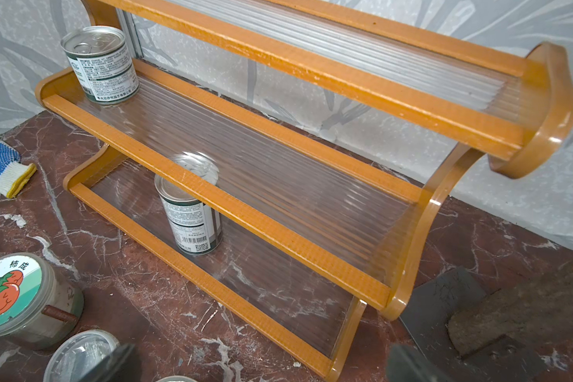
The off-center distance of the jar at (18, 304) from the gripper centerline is 25.8 cm to the left.
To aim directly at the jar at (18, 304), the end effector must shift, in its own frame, down.
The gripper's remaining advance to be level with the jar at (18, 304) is 13.8 cm.
